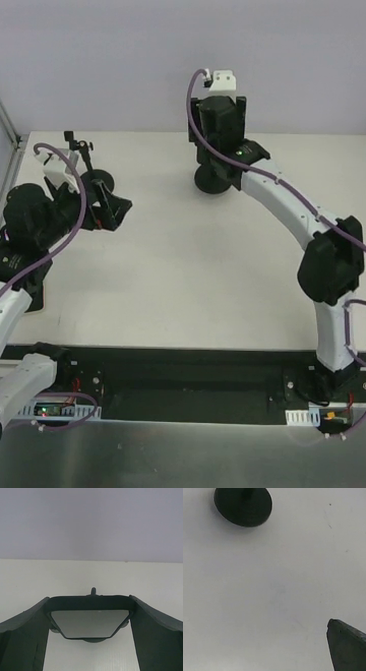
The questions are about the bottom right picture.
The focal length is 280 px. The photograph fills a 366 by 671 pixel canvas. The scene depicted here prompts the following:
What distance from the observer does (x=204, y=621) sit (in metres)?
0.432

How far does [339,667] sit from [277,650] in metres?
0.340

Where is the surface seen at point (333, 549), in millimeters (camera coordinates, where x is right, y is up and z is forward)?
(128, 65, 633)

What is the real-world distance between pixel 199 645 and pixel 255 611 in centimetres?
11.4

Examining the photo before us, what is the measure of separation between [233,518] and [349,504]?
357 millimetres

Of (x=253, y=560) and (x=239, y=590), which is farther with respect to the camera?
(x=253, y=560)

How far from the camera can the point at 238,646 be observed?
1.440 feet

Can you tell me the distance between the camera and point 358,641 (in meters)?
0.114

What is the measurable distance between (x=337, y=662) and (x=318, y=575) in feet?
1.464

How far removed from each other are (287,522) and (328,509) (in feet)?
0.434

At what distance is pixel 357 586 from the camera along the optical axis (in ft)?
2.015

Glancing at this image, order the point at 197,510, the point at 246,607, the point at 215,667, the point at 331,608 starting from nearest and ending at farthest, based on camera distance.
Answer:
1. the point at 215,667
2. the point at 246,607
3. the point at 197,510
4. the point at 331,608

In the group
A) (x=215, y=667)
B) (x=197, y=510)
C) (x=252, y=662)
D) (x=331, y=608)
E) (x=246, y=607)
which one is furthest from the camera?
(x=331, y=608)

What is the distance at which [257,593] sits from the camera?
0.497 m

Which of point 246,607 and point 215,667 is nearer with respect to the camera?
point 215,667

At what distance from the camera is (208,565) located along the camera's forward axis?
18.88 inches

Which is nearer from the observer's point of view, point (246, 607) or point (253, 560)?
point (246, 607)

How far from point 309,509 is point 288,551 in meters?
0.140

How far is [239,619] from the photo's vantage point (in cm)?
46.0

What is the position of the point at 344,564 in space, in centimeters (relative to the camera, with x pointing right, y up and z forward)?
(14.8, 3.2, 62.6)

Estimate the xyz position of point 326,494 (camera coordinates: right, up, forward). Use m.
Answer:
(0.125, 0.205, 0.709)

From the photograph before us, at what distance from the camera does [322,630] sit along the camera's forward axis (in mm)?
525

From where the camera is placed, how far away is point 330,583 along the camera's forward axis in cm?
58.4
